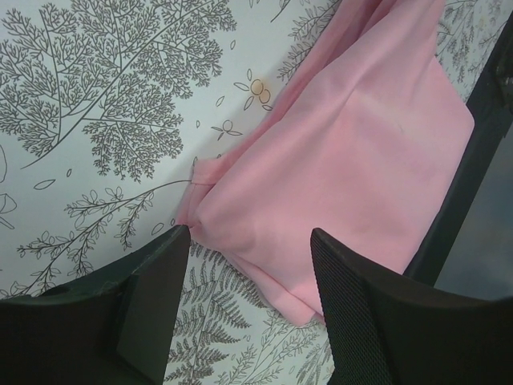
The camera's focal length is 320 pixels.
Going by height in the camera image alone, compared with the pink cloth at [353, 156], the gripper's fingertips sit lower.
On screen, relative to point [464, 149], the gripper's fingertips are lower.
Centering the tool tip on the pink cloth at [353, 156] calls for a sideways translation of 6.7 cm right.
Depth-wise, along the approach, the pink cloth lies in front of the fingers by 6.5 cm.
